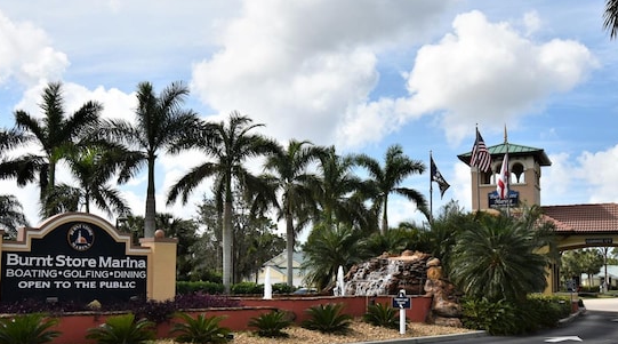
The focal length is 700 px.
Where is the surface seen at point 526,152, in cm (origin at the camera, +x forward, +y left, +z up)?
(4843, -1504, 135)

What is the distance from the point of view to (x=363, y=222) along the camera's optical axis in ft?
134

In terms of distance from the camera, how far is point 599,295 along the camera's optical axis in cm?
7793

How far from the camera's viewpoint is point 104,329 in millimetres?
14195

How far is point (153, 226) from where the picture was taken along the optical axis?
1140 inches

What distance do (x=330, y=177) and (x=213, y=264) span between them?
30.5 metres

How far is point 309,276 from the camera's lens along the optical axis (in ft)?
101

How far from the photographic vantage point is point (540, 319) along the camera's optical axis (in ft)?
82.0

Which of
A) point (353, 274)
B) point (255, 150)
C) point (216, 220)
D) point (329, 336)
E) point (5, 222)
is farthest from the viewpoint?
point (216, 220)

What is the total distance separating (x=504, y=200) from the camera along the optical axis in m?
38.0

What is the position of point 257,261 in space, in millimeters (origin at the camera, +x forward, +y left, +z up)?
(70105, 5142, -8911)

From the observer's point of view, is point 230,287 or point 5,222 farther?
point 5,222

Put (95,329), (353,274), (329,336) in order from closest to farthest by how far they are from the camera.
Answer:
(95,329) < (329,336) < (353,274)

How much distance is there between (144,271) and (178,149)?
13020mm

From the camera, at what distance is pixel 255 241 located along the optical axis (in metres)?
68.4

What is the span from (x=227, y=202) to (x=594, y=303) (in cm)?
3825

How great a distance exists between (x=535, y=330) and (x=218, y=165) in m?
15.3

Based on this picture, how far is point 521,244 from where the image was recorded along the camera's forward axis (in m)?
23.0

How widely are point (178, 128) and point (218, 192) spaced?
422cm

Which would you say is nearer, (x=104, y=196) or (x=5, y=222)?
(x=104, y=196)

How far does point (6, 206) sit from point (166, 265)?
77.0 feet

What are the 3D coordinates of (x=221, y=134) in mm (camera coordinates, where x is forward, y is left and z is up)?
(31674, 3981, 1707)
